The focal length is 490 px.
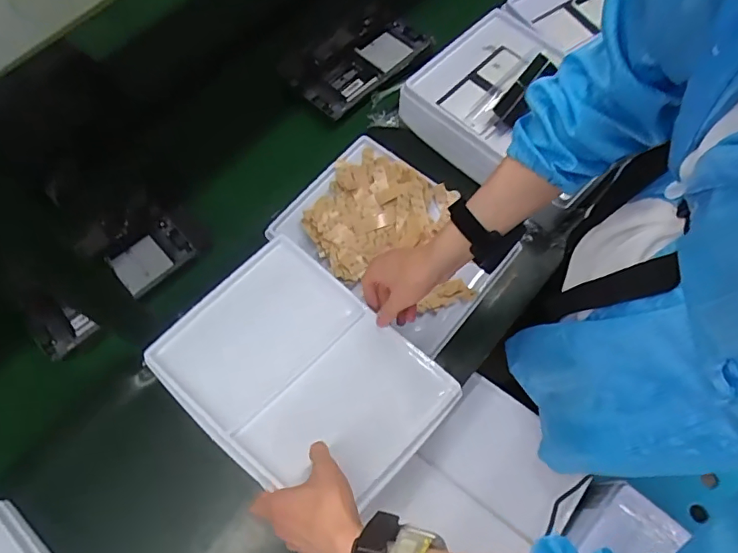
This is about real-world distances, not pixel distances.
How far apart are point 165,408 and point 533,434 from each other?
539 mm

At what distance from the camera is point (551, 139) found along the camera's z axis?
468 millimetres

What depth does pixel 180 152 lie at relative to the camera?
1123 millimetres

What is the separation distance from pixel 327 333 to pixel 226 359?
5.10 inches

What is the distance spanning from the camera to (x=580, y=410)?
0.571 metres

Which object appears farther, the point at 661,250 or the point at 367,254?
the point at 367,254

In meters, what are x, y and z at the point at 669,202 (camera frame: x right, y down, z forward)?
(0.273, -0.066, 0.449)

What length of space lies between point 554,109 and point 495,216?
11.6 cm

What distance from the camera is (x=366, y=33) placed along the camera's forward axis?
37.47 inches

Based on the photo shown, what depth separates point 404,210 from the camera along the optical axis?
77.3 cm

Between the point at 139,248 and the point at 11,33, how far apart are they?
0.432m

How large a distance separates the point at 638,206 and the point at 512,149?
0.448ft

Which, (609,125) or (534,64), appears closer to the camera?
(609,125)

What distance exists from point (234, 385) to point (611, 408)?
42.4 centimetres

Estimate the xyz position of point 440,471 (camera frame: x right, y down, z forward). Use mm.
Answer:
(102, 283, 695)

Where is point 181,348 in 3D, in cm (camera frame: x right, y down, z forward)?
(-23.3, 9.1, 60.6)

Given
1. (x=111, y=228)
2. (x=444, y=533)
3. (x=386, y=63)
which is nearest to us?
(x=444, y=533)

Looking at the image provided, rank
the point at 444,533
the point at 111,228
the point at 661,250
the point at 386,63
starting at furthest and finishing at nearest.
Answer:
the point at 386,63, the point at 111,228, the point at 444,533, the point at 661,250

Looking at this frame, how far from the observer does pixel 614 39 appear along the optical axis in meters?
0.406

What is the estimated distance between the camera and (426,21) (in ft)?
3.244

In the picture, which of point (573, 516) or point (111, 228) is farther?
point (111, 228)

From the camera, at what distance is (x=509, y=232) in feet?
1.762

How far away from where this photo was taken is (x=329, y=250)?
0.754 metres
